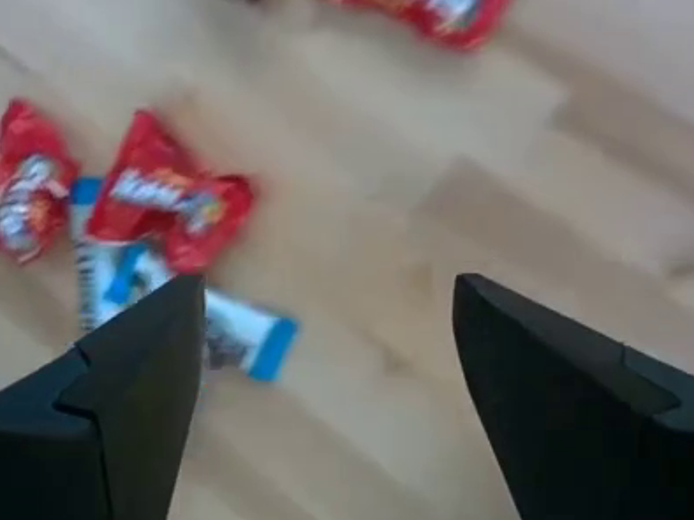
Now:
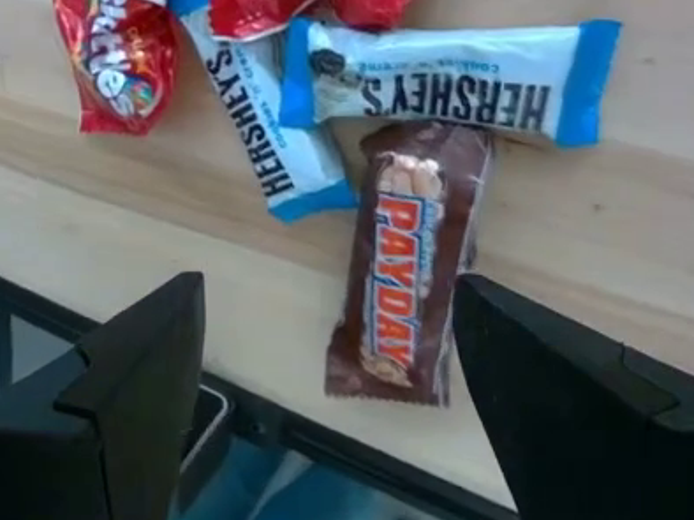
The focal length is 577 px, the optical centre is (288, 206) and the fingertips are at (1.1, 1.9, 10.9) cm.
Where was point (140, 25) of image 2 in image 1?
[43, 201]
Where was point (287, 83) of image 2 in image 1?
[118, 277]
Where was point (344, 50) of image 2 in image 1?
[153, 277]
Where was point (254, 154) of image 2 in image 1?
[82, 307]
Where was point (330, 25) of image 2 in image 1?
[154, 256]
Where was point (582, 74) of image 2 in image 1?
[270, 345]
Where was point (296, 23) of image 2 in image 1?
[136, 246]
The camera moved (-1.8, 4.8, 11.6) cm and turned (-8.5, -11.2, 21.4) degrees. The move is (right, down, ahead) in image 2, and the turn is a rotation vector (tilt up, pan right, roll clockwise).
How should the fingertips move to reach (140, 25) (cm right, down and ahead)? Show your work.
In image 1: (43, 201)
Lens distortion: small
With the camera's turn undone = (43, 201) rotated by (8.5, 11.2, -21.4) degrees = (164, 184)
Disparity in y = 184 - 25 = 159 px
Pixels from centre = 184 - 206 = -22 px
Depth = (focal length * move down - pixels from centre * move ahead) / disparity = (577 * 4.8 - (-22) * 11.6) / 159 = (2769.6 - (-255.2)) / 159 = 3024.8 / 159 = 19.0 cm
Right of the camera = (x - centre x) * depth / focal length = (140 - 288) * 19.0 / 577 = -4.9 cm
Down from the camera = (y - centre y) * depth / focal length = (25 - 206) * 19.0 / 577 = -6.0 cm
Offset = (right, down, depth) - fingertips = (-4.9, -6.0, 19.0) - (1.1, 1.9, 10.9) = (-6.0, -7.9, 8.1) cm
Between the fingers? no
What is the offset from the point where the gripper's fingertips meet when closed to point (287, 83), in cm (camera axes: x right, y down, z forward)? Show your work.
In image 1: (118, 277)
Lens distortion: small
With the camera's turn undone = (118, 277) rotated by (8.5, 11.2, -21.4) degrees = (254, 226)
Disparity in y = 226 - 83 = 143 px
Pixels from centre = 226 - 206 = 20 px
Depth = (focal length * move down - pixels from centre * move ahead) / disparity = (577 * 4.8 - 20 * 11.6) / 143 = (2769.6 - 232) / 143 = 2537.6 / 143 = 17.7 cm
Right of the camera = (x - centre x) * depth / focal length = (287 - 288) * 17.7 / 577 = 0.0 cm
Down from the camera = (y - centre y) * depth / focal length = (83 - 206) * 17.7 / 577 = -3.8 cm
Offset = (right, down, depth) - fingertips = (0.0, -3.8, 17.7) - (1.1, 1.9, 10.9) = (-1.1, -5.7, 6.8) cm
Between the fingers? no
